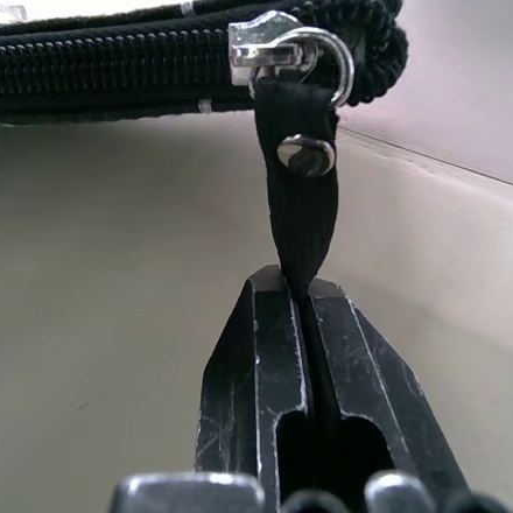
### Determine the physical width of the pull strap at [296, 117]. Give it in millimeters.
approx. 12 mm

